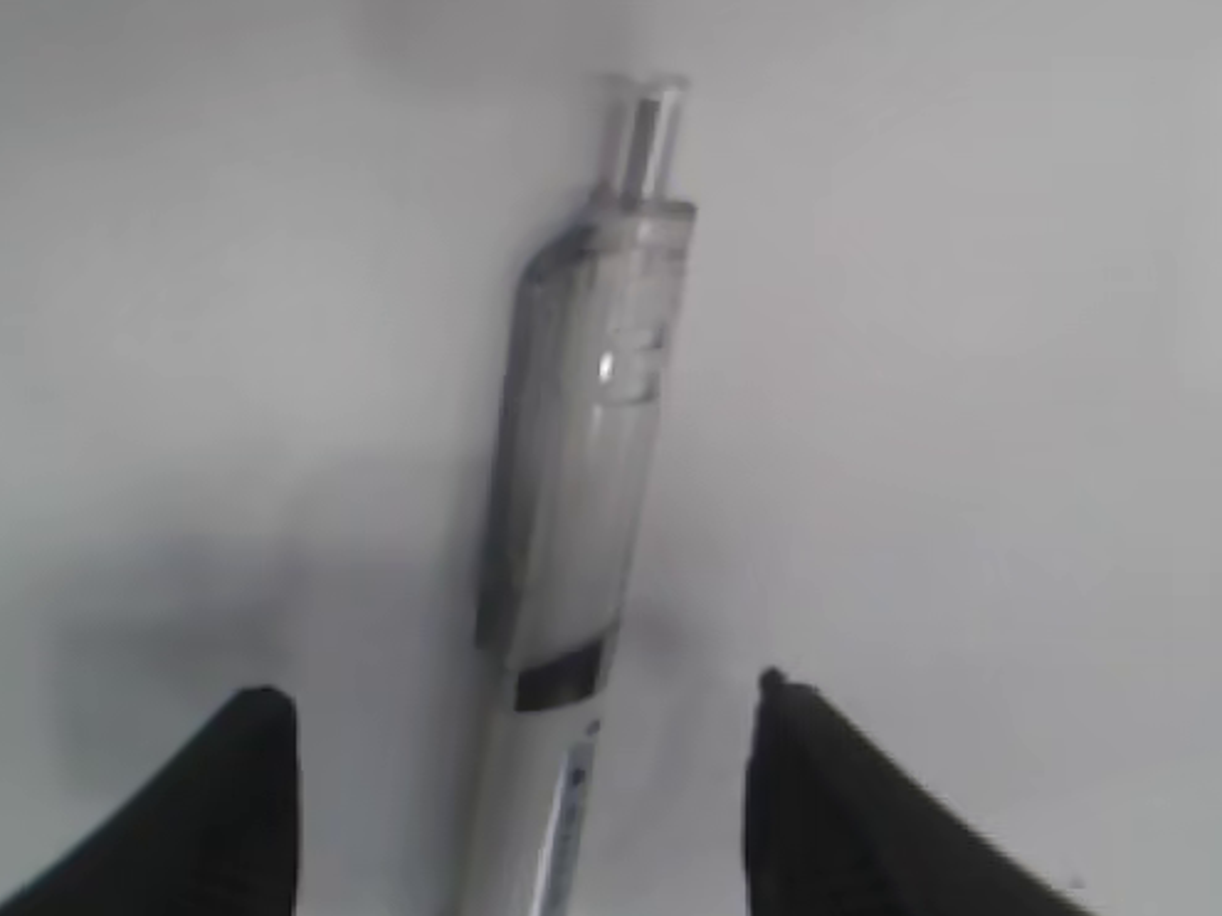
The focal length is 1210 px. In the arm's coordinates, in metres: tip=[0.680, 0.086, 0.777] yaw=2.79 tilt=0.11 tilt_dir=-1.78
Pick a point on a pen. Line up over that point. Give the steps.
Pen: pixel (581, 571)
Going straight down, the gripper lands at: (522, 762)
Error right in the image ≈ 0.006 m
Error up in the image ≈ 0.019 m
Image right, in the arm's axes = (cos(yaw), sin(yaw)) = (cos(2.79), sin(2.79)) = (-0.939, 0.344)
Image up, in the arm's axes = (-sin(yaw), cos(yaw)) = (-0.344, -0.939)
Move = error right · image right + error up · image up = 0.006 · (-0.939, 0.344) + 0.019 · (-0.344, -0.939) = (-0.012, -0.016) m
Target = tip + move = (0.680, 0.086) + (-0.012, -0.016) = (0.668, 0.070) m
Length of the move = √((-0.012)² + (-0.016)²) = 0.02000 m
Lined up before moving (within 0.02 m)? 0.02000 ≥ 0.02, so no
